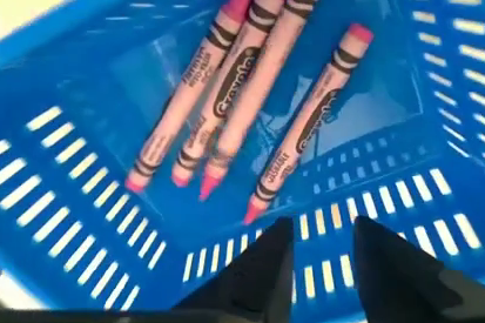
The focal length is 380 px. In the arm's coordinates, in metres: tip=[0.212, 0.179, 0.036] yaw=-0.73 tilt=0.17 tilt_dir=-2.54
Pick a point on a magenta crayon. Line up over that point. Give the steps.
Magenta crayon: pixel (268, 1)
Spot straight below the gripper: (323, 149)
Error right in the image: about -0.019 m
Error up in the image: about 0.056 m
Image right, in the arm's axes = (cos(yaw), sin(yaw)) = (cos(-0.73), sin(-0.73)) = (0.745, -0.667)
Image up, in the arm's axes = (-sin(yaw), cos(yaw)) = (0.667, 0.745)
Move = error right * image right + error up * image up = -0.019 * (0.745, -0.667) + 0.056 * (0.667, 0.745) = (0.023, 0.054) m
New position = tip + move = (0.212, 0.179) + (0.023, 0.054) = (0.235, 0.233) m
Distance to move = sqrt(0.023^2 + 0.054^2) = 0.059 m
Lined up to begin with (within 0.02 m)? 0.059 >= 0.02, so no
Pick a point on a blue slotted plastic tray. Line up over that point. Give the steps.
Blue slotted plastic tray: pixel (428, 154)
Spot straight below the gripper: (323, 149)
Error right in the image: about 0.040 m
Error up in the image: about 0.001 m
Image right, in the arm's axes = (cos(yaw), sin(yaw)) = (cos(-0.73), sin(-0.73)) = (0.745, -0.667)
Image up, in the arm's axes = (-sin(yaw), cos(yaw)) = (0.667, 0.745)
Move = error right * image right + error up * image up = 0.040 * (0.745, -0.667) + 0.001 * (0.667, 0.745) = (0.030, -0.026) m
New position = tip + move = (0.212, 0.179) + (0.030, -0.026) = (0.242, 0.153) m
Distance to move = sqrt(0.030^2 + (-0.026)^2) = 0.040 m
Lined up to begin with (within 0.02 m)? 0.040 >= 0.02, so no
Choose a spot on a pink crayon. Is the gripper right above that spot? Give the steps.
Pink crayon: pixel (211, 52)
Spot straight below the gripper: (323, 149)
Error right in the image: about -0.038 m
Error up in the image: about 0.041 m
Image right, in the arm's axes = (cos(yaw), sin(yaw)) = (cos(-0.73), sin(-0.73)) = (0.745, -0.667)
Image up, in the arm's axes = (-sin(yaw), cos(yaw)) = (0.667, 0.745)
Move = error right * image right + error up * image up = -0.038 * (0.745, -0.667) + 0.041 * (0.667, 0.745) = (-0.001, 0.056) m
New position = tip + move = (0.212, 0.179) + (-0.001, 0.056) = (0.211, 0.235) m
Distance to move = sqrt((-0.001)^2 + 0.056^2) = 0.056 m
Lined up (within 0.02 m)? 0.056 >= 0.02, so no
